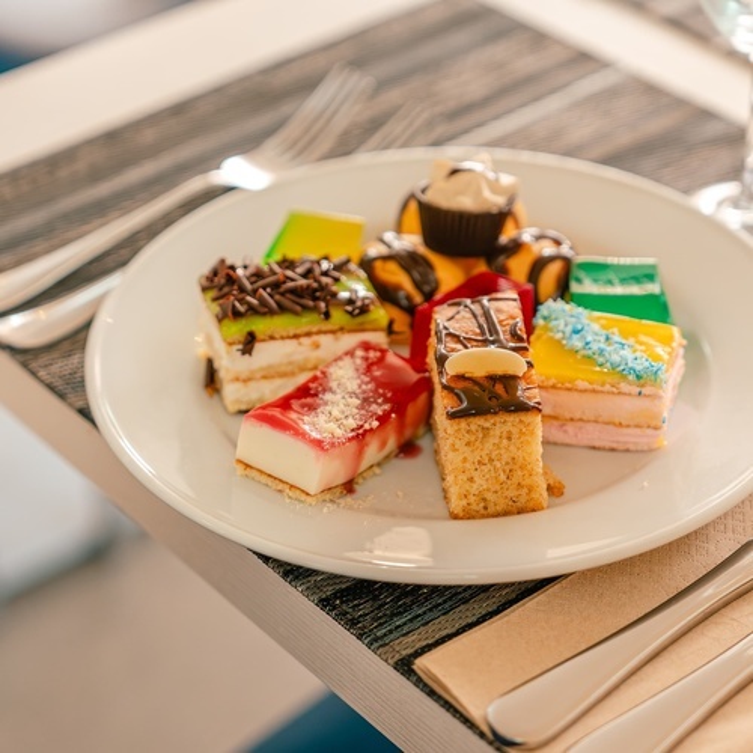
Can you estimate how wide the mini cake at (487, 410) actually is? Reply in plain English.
The true width of the mini cake at (487, 410) is 1.4 in.
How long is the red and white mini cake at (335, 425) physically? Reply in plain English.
The estimate for the length of the red and white mini cake at (335, 425) is 2.8 in.
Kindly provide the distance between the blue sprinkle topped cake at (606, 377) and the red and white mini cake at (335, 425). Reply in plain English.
As the crow flies, the blue sprinkle topped cake at (606, 377) to the red and white mini cake at (335, 425) is 3.9 in.
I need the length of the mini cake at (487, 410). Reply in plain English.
Judging from the image, the mini cake at (487, 410) is about 2.9 in long.
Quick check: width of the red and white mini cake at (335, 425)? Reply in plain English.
The red and white mini cake at (335, 425) is approximately 1.5 in in width.
